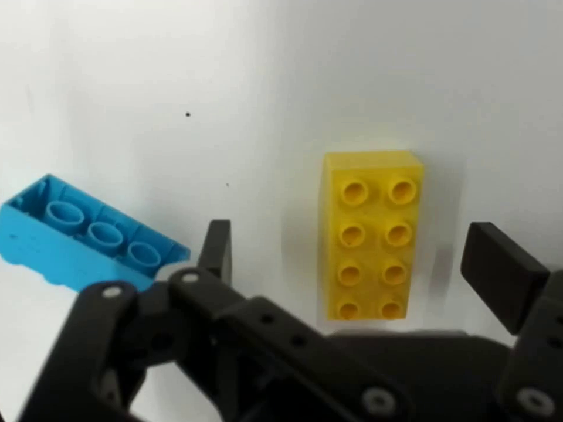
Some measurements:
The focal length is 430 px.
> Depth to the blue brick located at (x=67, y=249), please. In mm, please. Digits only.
149
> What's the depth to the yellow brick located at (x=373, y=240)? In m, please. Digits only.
0.156
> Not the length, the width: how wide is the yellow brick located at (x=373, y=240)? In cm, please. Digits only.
3.3
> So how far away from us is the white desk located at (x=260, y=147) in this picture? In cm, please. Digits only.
16.5
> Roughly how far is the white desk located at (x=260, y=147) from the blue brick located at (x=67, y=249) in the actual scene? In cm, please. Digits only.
7.8
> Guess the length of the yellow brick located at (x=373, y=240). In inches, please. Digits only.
2.6
